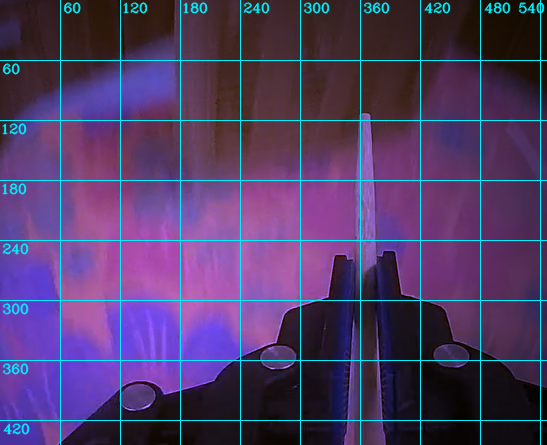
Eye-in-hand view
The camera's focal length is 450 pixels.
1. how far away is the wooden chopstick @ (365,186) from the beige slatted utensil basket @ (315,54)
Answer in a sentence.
The distance of the beige slatted utensil basket @ (315,54) from the wooden chopstick @ (365,186) is about 12.8 centimeters.
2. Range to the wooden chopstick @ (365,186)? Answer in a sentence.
Measured from the camera, the wooden chopstick @ (365,186) is 14.2 centimeters away.
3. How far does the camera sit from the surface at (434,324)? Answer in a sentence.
The camera sees the surface at (434,324) at a depth of 8.9 centimeters.
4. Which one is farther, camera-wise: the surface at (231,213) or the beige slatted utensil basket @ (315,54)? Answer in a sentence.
In this photo, of the surface at (231,213) and the beige slatted utensil basket @ (315,54), the more distant one is the surface at (231,213).
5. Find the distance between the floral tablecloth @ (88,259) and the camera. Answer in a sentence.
From the viewpoint of this photo, the floral tablecloth @ (88,259) is 24.9 centimeters away.
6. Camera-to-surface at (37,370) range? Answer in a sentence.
The scene depth at the surface at (37,370) is 20.6 centimeters.
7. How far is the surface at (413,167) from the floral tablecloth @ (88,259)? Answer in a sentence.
The vector from the surface at (413,167) to the floral tablecloth @ (88,259) has a length of 23.3 centimeters.
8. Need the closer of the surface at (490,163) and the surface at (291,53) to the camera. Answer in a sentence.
Checking the surface at (490,163) against the surface at (291,53), the one with less depth is the surface at (291,53).
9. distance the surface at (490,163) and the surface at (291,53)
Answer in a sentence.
Between the surface at (490,163) and the surface at (291,53), the distance is 20.0 centimeters.
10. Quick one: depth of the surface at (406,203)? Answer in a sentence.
The camera is separated from the surface at (406,203) by 30.0 centimeters.
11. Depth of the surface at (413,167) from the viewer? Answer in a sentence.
The estimated depth of the surface at (413,167) from the camera is 32.1 centimeters.
